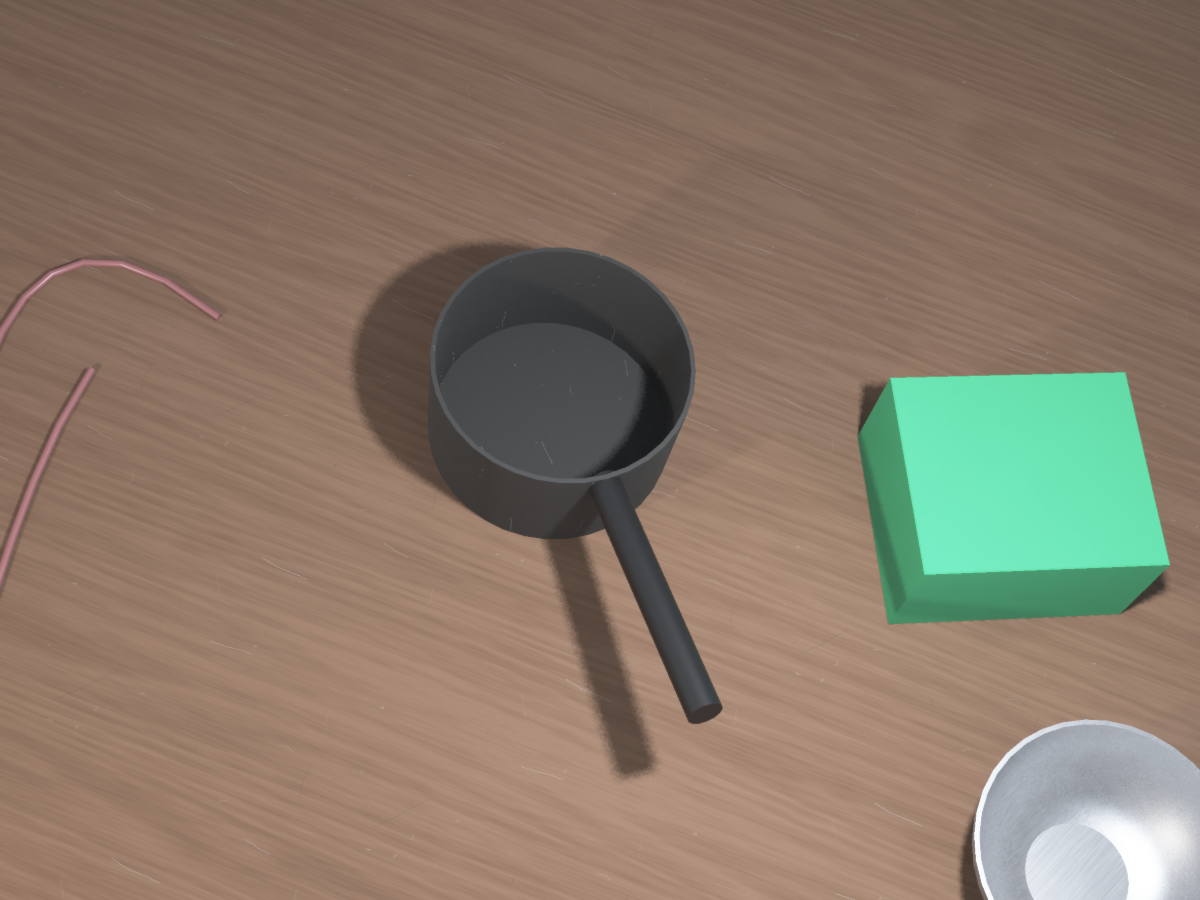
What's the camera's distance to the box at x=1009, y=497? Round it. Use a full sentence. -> The camera is separated from the box at x=1009, y=497 by 1.2 m.
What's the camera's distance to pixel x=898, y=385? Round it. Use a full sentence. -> The camera is separated from pixel x=898, y=385 by 1.3 m.
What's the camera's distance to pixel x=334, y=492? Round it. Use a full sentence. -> The camera is separated from pixel x=334, y=492 by 1.3 m.
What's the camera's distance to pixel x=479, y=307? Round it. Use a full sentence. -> The camera is separated from pixel x=479, y=307 by 1.3 m.
